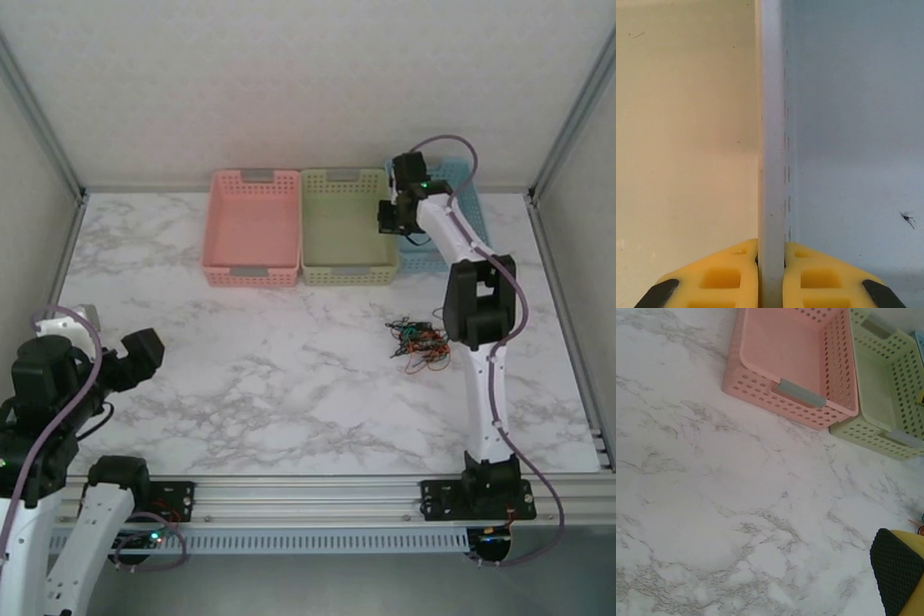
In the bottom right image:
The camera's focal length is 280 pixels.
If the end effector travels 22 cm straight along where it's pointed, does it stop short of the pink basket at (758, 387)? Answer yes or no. Yes.
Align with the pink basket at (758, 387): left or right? Right.
